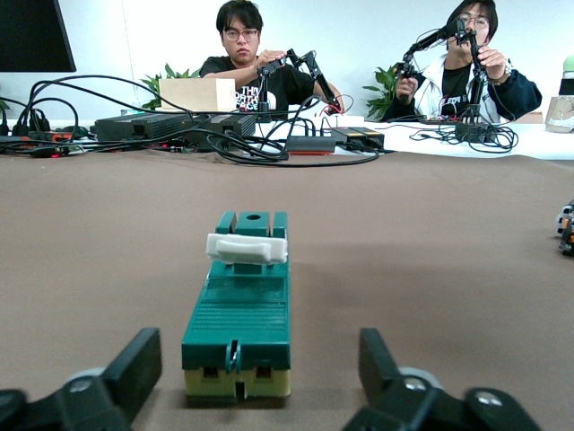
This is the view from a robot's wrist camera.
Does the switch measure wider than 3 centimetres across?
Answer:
Yep
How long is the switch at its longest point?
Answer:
Around 9.6 centimetres
